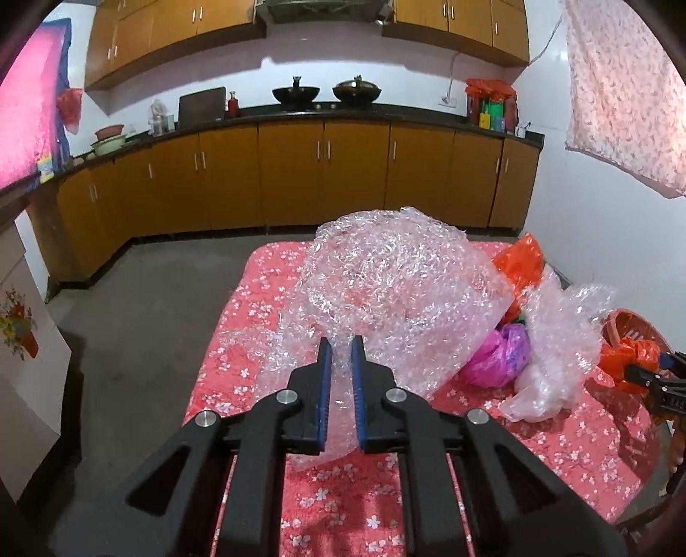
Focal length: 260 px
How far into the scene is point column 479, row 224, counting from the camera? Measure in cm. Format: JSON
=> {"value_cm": 168.6}
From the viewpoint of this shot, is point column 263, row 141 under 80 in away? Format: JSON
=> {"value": true}
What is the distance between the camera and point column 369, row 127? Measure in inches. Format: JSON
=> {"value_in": 51.6}
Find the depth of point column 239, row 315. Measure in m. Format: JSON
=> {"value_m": 0.306}
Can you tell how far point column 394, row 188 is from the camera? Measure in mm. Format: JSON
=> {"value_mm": 1523}
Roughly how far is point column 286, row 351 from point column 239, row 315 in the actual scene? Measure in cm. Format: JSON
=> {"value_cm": 20.5}
